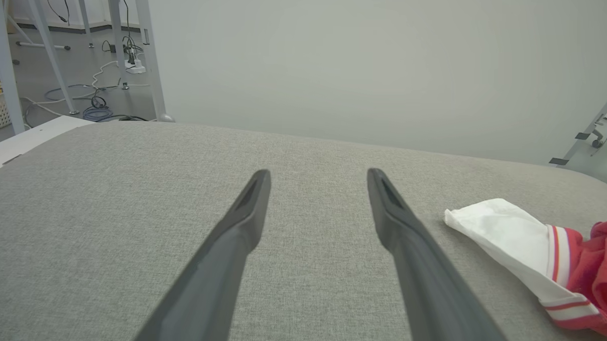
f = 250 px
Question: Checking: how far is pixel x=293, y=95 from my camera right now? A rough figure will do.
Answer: 62 cm

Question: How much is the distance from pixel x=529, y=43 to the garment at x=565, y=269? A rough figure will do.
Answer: 55 cm

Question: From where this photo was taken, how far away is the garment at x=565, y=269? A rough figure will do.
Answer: 23 cm

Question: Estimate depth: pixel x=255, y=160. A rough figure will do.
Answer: 34 cm

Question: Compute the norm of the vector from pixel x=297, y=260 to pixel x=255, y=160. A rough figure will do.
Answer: 16 cm

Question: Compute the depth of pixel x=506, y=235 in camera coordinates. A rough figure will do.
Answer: 26 cm

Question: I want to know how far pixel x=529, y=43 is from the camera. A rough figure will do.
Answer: 52 cm

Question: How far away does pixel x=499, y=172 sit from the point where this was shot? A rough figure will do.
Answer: 42 cm

